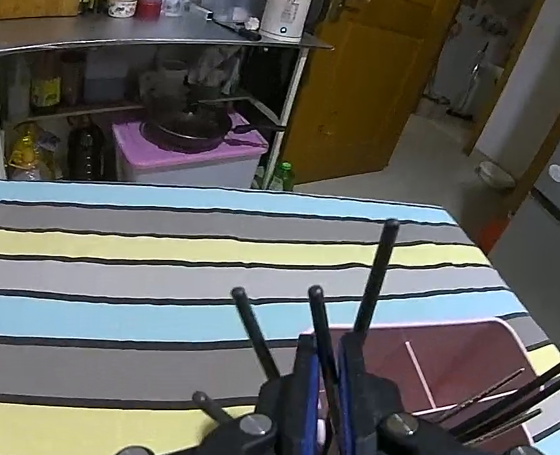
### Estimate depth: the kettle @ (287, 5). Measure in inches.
~44.6 inches

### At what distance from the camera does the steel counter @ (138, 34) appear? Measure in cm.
~97.5 centimetres

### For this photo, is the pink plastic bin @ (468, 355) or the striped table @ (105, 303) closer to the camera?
The pink plastic bin

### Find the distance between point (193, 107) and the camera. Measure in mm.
~1346 millimetres

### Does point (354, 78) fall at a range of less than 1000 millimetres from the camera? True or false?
False

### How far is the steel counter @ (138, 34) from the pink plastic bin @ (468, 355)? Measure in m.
~1.102 metres

